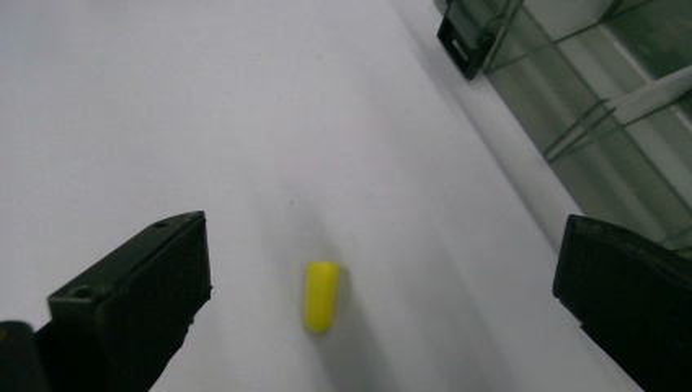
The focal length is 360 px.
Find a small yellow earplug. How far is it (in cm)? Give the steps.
Position in the image: (323, 270)
Opposite edges: (318, 332), (323, 262)
Apparent span = sqrt((323 - 318)**2 + (332 - 262)**2) = 70 px
Real span ~ 2.4 cm
Distance = focal length * real span / apparent span = 360 * 2.4 / 70 = 12.3 cm
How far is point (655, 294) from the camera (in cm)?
6.2
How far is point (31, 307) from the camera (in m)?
0.143
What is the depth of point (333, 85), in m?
0.165
